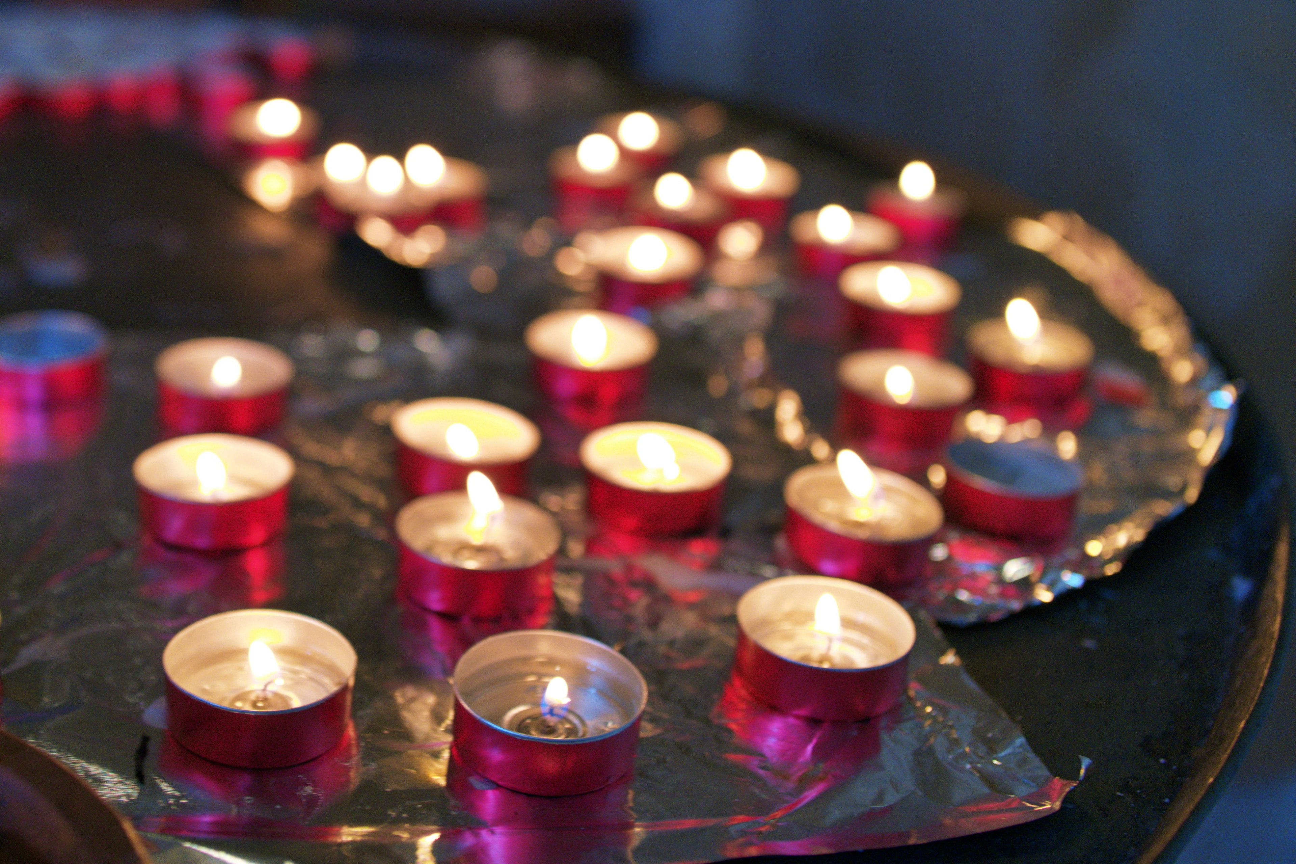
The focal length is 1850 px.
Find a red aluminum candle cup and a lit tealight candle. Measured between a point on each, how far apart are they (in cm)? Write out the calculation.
Red aluminum candle cup: at (556, 728), depth ≈ 37.1 cm
Lit tealight candle: at (258, 687), depth ≈ 37.3 cm
Difference in the image plane ≈ 6.1 cm
Depth difference = 37.3 − 37.1 = 0.2 cm
Distance = √(difference in the image plane² + depth difference²) = √(6.1² + 0.2²) = 6.1 cm
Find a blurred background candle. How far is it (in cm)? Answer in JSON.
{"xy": [861, 522], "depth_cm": 45.6}
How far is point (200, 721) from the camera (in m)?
0.346
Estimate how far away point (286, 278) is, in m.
0.589
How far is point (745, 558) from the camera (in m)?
0.438
